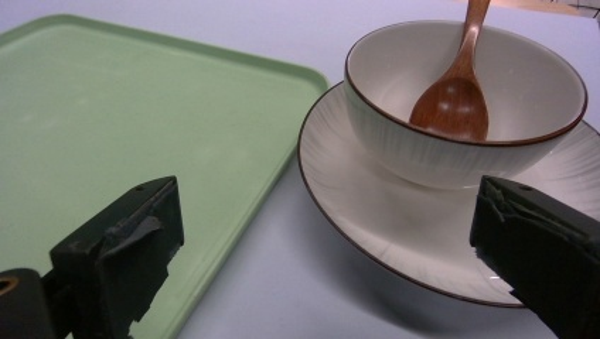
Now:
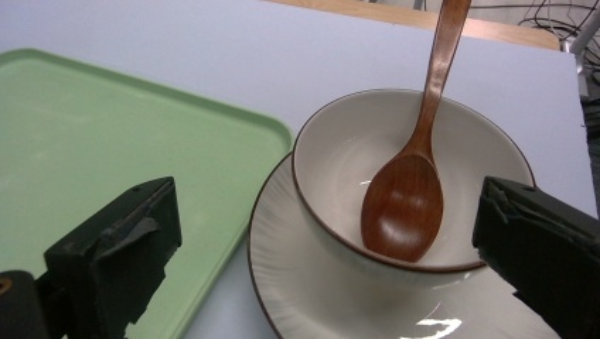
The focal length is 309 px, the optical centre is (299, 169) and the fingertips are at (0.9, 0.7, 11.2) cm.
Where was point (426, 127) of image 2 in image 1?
[469, 51]
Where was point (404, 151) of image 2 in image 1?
[447, 74]
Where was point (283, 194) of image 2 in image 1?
[325, 124]
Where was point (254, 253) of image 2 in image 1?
[305, 168]
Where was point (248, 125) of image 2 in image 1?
[280, 74]
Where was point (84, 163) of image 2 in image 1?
[125, 108]
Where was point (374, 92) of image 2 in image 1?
[410, 24]
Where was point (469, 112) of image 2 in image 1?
[514, 37]
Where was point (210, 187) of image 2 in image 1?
[249, 126]
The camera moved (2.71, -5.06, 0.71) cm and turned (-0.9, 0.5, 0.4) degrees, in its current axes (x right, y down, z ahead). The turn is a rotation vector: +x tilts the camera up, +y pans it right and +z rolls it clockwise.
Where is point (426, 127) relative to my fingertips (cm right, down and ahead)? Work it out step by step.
In image 1: (469, 51)
Lens distortion: small
Without the rotation = (469, 51) rotated by (0.9, -0.5, -0.4) degrees = (466, 45)
Disparity in y = 45 - 127 = -82 px
Pixels from centre = 45 - 169 = -124 px
Depth = (focal length × move down - pixels from centre × move ahead) / disparity = (309 × (-5.06) - (-124) × 0.71) / (-82) = (-1563.54 - (-88.04)) / (-82) = -1475.5 / (-82) = 18.0 cm
Right of the camera = (x - centre x) × depth / focal length = (426 - 299) × 18.0 / 309 = 7.4 cm
Down from the camera = (y - centre y) × depth / focal length = (127 - 169) × 18.0 / 309 = -2.4 cm
From the fingertips = (right, down, depth) - fingertips = (7.4, -2.4, 18.0) - (0.9, 0.7, 11.2) = (6.5, -3.1, 6.8) cm
If I closed now, would that point be between the fingertips? no
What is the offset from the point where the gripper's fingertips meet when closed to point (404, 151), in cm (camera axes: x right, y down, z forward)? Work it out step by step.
In image 1: (447, 74)
Lens distortion: small
Without the rotation = (447, 74) rotated by (0.9, -0.5, -0.4) degrees = (444, 68)
Disparity in y = 68 - 151 = -83 px
Pixels from centre = 68 - 169 = -101 px
Depth = (focal length × move down - pixels from centre × move ahead) / disparity = (309 × (-5.06) - (-101) × 0.71) / (-83) = (-1563.54 - (-71.71)) / (-83) = -1491.83 / (-83) = 18.0 cm
Right of the camera = (x - centre x) × depth / focal length = (404 - 299) × 18.0 / 309 = 6.1 cm
Down from the camera = (y - centre y) × depth / focal length = (151 - 169) × 18.0 / 309 = -1.0 cm
From the fingertips = (right, down, depth) - fingertips = (6.1, -1.0, 18.0) - (0.9, 0.7, 11.2) = (5.2, -1.7, 6.8) cm
If I closed now, would that point be between the fingertips? no
